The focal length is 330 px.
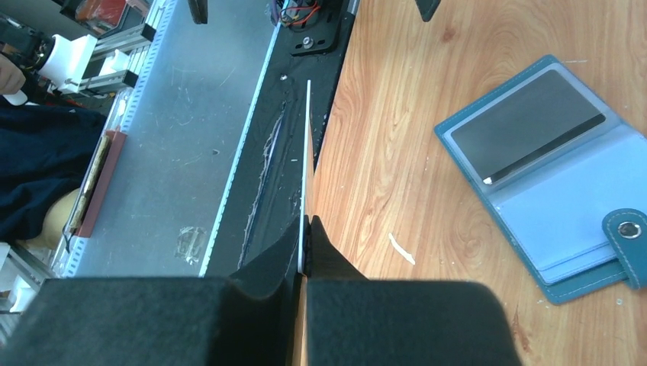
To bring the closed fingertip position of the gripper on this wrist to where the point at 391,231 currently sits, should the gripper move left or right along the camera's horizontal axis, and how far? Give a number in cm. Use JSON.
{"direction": "right", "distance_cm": 6.8}

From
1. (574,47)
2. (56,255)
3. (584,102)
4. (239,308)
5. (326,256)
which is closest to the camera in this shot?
(239,308)

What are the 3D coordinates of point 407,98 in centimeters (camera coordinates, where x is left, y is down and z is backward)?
(-8.4, -8.0, -31.9)

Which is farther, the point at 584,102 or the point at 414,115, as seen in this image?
the point at 414,115

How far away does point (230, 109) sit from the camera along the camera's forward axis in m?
0.465

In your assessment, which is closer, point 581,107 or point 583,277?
point 583,277

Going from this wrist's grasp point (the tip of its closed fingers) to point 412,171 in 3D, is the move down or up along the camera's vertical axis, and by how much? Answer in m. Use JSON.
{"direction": "up", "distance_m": 0.028}

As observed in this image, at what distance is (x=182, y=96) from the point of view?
1.810ft

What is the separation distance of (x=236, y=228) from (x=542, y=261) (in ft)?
0.991

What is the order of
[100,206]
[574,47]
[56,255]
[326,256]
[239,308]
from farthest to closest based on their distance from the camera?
[56,255] → [100,206] → [574,47] → [326,256] → [239,308]

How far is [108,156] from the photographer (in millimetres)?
595

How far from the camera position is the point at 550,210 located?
0.220m

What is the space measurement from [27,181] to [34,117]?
7.12 inches

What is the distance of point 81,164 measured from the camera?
834 millimetres

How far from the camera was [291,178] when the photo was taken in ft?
1.209

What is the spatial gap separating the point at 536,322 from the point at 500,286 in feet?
0.096

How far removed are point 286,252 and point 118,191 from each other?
0.589 m

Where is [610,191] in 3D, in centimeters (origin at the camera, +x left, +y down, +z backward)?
(-18.4, 0.7, -20.6)

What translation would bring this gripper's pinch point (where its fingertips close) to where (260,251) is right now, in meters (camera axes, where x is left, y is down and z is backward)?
(0.060, 0.058, -0.213)

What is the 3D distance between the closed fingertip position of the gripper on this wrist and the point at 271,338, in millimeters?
96

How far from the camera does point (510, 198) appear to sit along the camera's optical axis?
0.235m

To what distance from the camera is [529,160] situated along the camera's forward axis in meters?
0.234

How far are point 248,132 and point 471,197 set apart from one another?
0.284m

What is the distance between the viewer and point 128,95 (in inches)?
26.43

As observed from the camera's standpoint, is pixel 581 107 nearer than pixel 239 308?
No

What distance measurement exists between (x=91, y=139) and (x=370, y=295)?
1.058 m

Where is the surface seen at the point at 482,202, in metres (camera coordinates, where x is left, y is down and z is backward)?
(-0.125, 0.016, -0.252)
